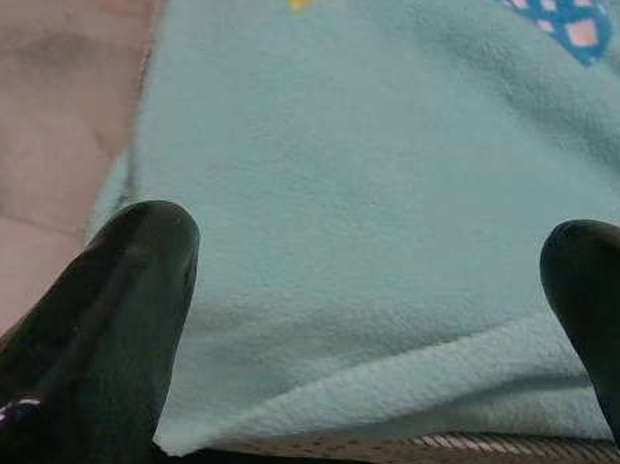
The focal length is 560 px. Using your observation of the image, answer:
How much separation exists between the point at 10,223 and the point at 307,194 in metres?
0.576

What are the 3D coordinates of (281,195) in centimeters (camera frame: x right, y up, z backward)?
(-1.2, 1.6, -23.6)

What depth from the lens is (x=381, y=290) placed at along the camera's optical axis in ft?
0.721

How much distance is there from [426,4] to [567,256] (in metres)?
0.257

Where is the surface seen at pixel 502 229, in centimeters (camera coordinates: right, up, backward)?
(8.6, 0.1, -24.4)

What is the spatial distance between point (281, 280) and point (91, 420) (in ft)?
0.507

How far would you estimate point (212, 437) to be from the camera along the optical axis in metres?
0.213

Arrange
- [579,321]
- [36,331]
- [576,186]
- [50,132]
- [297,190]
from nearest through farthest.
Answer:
[36,331], [579,321], [297,190], [576,186], [50,132]

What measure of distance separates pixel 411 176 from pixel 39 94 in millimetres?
702

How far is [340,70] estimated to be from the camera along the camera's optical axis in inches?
10.87

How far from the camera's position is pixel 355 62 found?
0.281 m

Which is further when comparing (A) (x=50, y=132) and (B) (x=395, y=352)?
(A) (x=50, y=132)

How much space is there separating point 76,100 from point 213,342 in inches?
27.04

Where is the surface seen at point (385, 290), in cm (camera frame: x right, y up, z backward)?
(3.0, -2.3, -22.0)

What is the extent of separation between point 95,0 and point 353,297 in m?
0.835

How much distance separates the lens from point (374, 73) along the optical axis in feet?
0.921

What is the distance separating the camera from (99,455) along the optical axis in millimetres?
67

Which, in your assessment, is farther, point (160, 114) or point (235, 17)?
point (235, 17)

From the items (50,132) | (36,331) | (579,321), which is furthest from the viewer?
(50,132)

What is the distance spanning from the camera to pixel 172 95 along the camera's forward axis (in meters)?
0.249

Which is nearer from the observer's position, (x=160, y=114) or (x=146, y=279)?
(x=146, y=279)

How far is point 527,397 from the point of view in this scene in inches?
9.24

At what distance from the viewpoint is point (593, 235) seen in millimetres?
89
